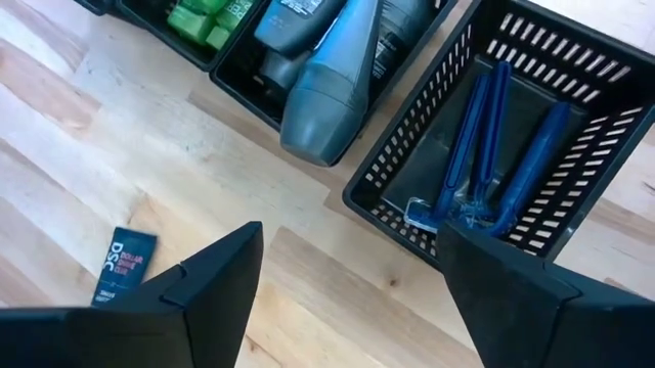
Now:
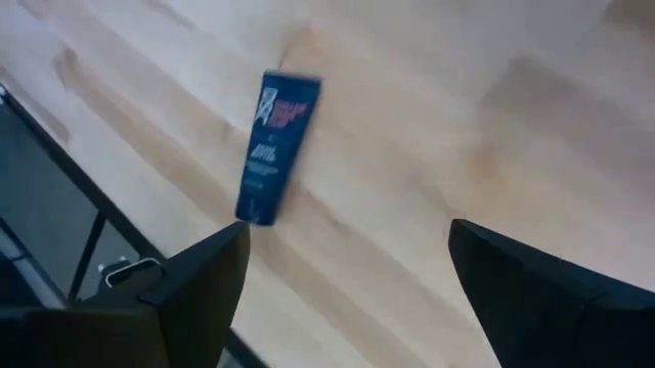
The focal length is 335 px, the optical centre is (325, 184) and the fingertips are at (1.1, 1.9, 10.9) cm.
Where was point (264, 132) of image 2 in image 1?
[110, 276]
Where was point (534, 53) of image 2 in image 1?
[290, 225]
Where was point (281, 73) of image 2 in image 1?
[129, 228]
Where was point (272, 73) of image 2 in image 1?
[122, 227]
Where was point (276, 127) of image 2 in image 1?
[120, 273]
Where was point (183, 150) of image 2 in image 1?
[42, 292]
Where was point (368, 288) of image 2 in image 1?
out of view
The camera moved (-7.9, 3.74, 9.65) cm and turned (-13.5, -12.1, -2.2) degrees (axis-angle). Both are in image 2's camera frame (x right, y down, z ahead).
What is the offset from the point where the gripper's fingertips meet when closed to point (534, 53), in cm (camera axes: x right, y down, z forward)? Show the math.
Same point in image 1: (290, 225)
Lens distortion: small
Without the rotation = (290, 225) rotated by (13.5, 12.1, 2.2) degrees = (361, 145)
Shift in x = 361 - 534 = -173 px
Pixels from centre = 361 - 325 = 36 px
Depth = (focal length * move right - pixels from centre * move ahead) / shift = (335 * (-7.9) - 36 * 9.65) / (-173) = (-2646.5 - 347.4) / (-173) = -2993.9 / (-173) = 17.3 cm
Right of the camera: about 11.0 cm
Down from the camera: about -6.8 cm
Offset = (right, down, depth) - fingertips = (11.0, -6.8, 17.3) - (1.1, 1.9, 10.9) = (9.9, -8.7, 6.4) cm
Would the fingertips close on that exact spot? no
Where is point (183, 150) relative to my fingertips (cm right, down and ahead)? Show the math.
Same point in image 1: (42, 292)
Lens distortion: small
Without the rotation = (42, 292) rotated by (13.5, 12.1, 2.2) degrees = (152, 193)
Shift in y = 193 - 150 = 43 px
Pixels from centre = 193 - 184 = 9 px
Depth = (focal length * move down - pixels from centre * move ahead) / shift = (335 * 3.74 - 9 * 9.65) / 43 = (1252.9 - 86.85) / 43 = 1166.05 / 43 = 27.1 cm
Right of the camera = (x - centre x) * depth / focal length = (183 - 325) * 27.1 / 335 = -11.5 cm
Down from the camera = (y - centre y) * depth / focal length = (150 - 184) * 27.1 / 335 = -2.8 cm
Offset = (right, down, depth) - fingertips = (-11.5, -2.8, 27.1) - (1.1, 1.9, 10.9) = (-12.6, -4.7, 16.2) cm
Would the fingertips close on that exact spot? no
